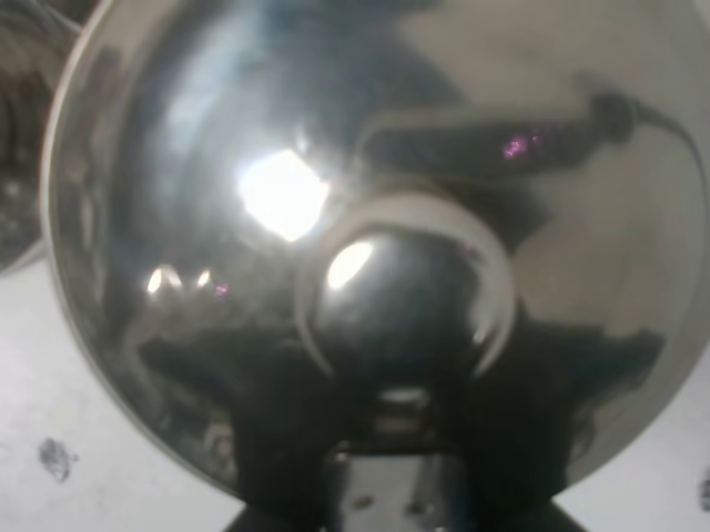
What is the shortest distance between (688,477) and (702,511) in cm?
1.2

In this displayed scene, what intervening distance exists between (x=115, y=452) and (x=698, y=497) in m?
0.18

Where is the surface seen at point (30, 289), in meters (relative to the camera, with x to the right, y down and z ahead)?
(-0.093, 0.005, 0.195)

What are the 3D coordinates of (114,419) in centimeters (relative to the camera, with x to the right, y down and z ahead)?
(-7.0, 4.4, 19.9)

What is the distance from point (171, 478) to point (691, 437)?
161mm

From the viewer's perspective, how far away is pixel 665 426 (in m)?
0.21

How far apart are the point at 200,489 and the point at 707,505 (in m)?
0.16

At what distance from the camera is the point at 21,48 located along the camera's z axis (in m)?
0.17

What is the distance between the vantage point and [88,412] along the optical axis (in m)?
0.20

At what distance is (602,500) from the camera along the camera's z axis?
0.21 m

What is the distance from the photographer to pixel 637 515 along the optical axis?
212 mm

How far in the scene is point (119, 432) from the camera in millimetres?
199

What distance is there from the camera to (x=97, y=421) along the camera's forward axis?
199mm

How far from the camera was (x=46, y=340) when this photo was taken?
196 mm

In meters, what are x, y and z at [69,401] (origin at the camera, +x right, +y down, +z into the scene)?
(-0.083, 0.038, 0.198)

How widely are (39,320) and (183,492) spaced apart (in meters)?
0.07

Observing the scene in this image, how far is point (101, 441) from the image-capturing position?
0.20 m

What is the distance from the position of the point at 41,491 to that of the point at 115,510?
22 millimetres
